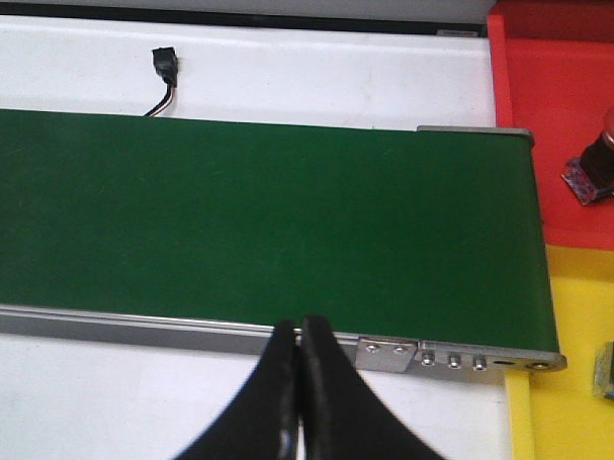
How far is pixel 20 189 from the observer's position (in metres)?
0.339

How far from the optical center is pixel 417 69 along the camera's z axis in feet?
1.541

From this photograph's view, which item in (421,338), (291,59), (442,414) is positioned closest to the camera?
(421,338)

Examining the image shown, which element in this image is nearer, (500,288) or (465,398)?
(500,288)

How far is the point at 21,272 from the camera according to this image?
12.20 inches

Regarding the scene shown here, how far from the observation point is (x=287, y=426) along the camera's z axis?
0.242 feet

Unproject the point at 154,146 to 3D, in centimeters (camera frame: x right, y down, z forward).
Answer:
(-10.8, -6.0, 35.2)

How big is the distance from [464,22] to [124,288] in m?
0.399

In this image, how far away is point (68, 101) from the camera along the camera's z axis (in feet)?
1.526

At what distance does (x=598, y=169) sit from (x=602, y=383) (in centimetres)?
15.2

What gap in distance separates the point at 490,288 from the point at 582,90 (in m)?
0.262

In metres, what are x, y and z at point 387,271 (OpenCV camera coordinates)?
(0.049, 0.025, 0.303)

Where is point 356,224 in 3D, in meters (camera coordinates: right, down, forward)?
(0.032, -0.003, 0.318)

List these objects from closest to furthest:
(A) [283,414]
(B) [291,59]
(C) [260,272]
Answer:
(A) [283,414] → (C) [260,272] → (B) [291,59]

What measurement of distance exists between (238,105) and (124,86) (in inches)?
4.44

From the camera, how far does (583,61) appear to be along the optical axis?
0.466 m

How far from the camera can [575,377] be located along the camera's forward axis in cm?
33.6

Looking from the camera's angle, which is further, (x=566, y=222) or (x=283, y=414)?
(x=566, y=222)

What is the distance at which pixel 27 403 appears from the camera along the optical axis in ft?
1.117

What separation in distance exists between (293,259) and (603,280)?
227mm

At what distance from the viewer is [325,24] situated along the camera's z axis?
0.501 meters

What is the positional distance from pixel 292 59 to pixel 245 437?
0.456 metres

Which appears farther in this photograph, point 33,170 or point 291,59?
point 291,59
